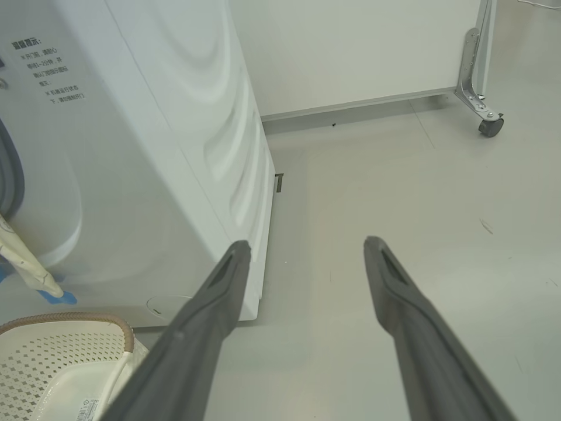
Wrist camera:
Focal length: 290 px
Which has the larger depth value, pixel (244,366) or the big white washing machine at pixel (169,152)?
pixel (244,366)

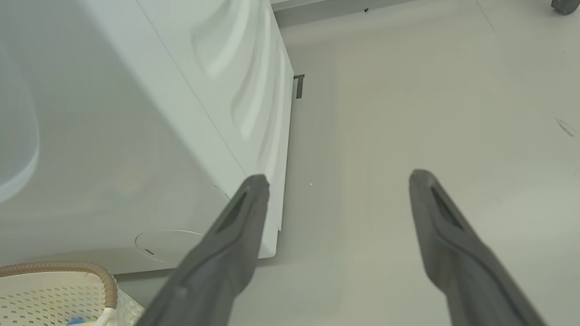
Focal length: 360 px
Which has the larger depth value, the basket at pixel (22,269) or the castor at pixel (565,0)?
castor

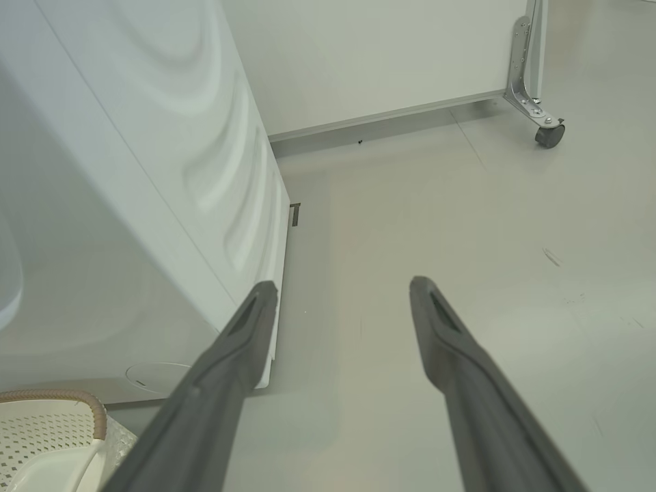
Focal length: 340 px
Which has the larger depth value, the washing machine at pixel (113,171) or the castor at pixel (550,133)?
castor

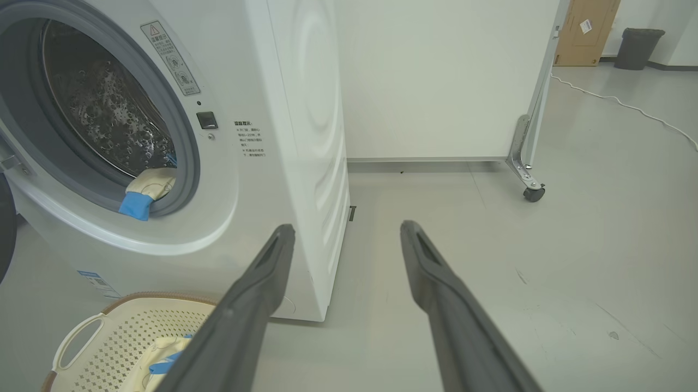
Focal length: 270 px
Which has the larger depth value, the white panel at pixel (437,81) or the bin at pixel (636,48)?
bin

